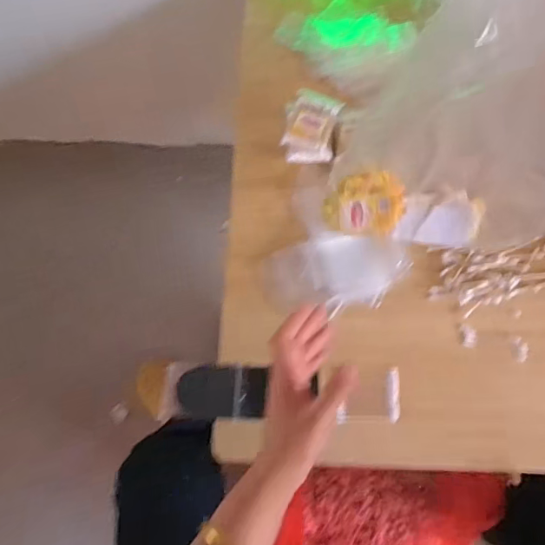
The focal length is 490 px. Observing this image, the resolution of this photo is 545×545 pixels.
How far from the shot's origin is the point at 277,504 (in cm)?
40.4

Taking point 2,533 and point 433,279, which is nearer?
point 433,279

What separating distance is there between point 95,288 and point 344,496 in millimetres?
589

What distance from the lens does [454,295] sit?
2.006ft

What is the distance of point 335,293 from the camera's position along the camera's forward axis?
2.040 feet

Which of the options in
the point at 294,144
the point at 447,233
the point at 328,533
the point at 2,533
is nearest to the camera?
the point at 447,233

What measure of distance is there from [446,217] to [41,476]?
79.3 centimetres

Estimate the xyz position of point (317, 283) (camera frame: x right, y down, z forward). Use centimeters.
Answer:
(5.7, 1.4, 62.6)

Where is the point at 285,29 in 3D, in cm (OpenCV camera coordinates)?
(2.1, -38.1, 77.0)

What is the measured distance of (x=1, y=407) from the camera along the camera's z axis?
0.746 m

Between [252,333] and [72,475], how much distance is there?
1.653 ft

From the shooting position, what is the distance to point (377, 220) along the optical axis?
39.2 cm

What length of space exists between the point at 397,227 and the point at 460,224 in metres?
0.049

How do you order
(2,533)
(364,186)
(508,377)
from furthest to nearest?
(2,533), (508,377), (364,186)

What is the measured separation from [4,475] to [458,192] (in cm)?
76.9

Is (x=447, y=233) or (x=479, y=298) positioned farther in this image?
(x=479, y=298)

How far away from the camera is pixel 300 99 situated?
0.669 m

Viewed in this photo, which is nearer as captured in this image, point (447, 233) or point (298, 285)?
point (447, 233)

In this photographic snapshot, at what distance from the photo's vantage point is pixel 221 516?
0.397 meters

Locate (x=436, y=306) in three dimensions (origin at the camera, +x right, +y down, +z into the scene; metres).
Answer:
(0.203, 0.042, 0.610)

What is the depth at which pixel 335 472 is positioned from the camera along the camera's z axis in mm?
881

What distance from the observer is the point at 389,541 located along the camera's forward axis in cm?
86.2

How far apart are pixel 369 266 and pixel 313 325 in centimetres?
17.3
